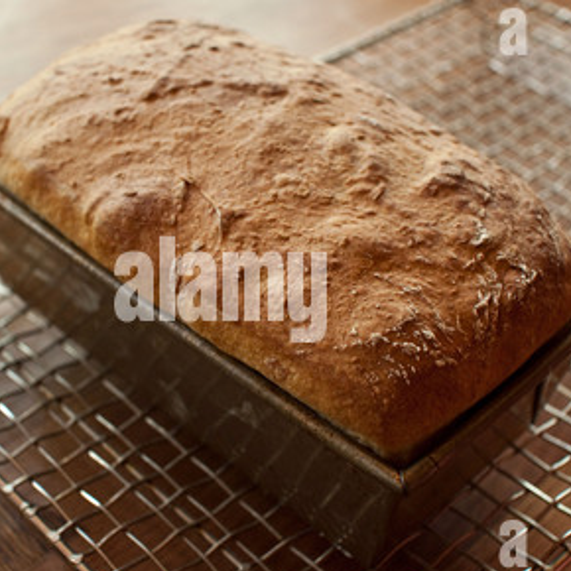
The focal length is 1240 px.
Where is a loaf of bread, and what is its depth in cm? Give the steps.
Location: (296, 191)
Edge pixels: (24, 85), (544, 339)
Size in the image = √((544 − 24)² + (339 − 85)²) = 579 px
Real size ≈ 19.9 cm
Distance = focal length × real size ÷ size in the image = 1240 × 19.9 ÷ 579 = 42.6 cm
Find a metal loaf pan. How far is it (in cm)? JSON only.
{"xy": [254, 400], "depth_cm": 40.7}
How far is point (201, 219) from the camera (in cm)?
41.9
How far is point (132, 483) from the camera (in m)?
0.45
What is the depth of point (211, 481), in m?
0.45
